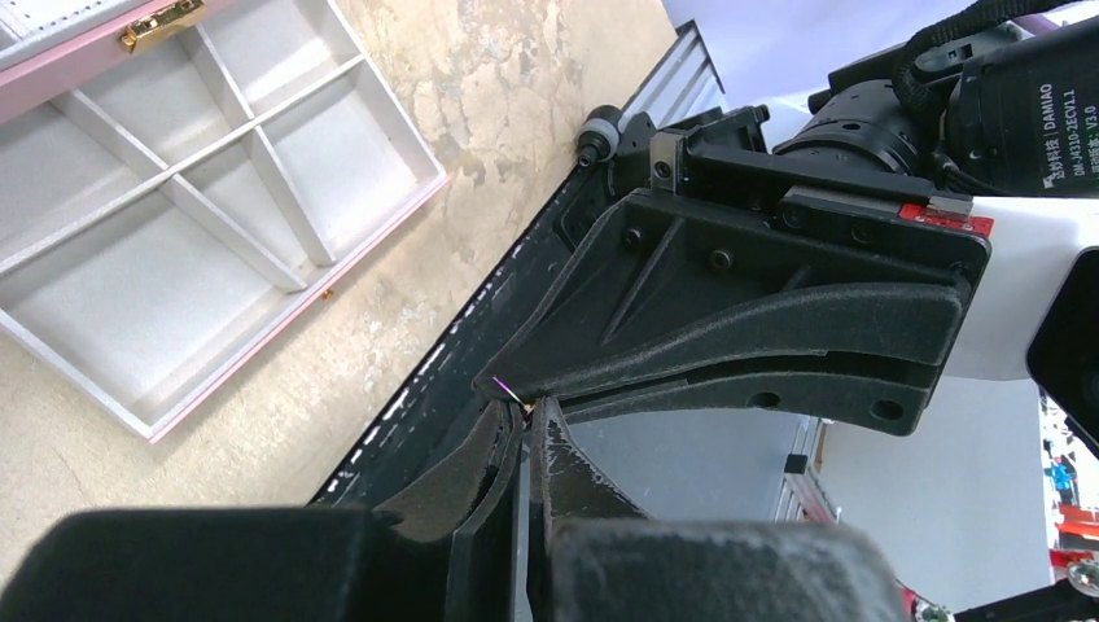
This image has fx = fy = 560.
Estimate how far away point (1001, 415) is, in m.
2.409
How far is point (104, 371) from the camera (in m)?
0.243
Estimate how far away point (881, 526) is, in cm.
235.8
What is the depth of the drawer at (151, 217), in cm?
27.3
